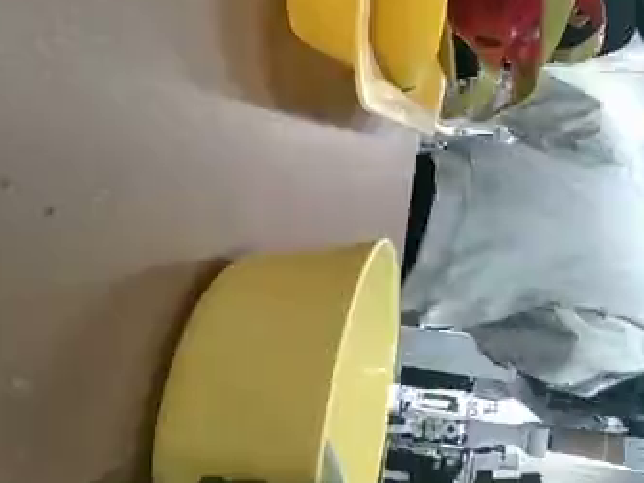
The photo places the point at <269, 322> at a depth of 0.189 m.
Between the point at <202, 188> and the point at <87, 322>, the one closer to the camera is the point at <87, 322>.
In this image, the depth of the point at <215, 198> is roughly 0.218 m.
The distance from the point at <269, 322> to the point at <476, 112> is 0.223 m.
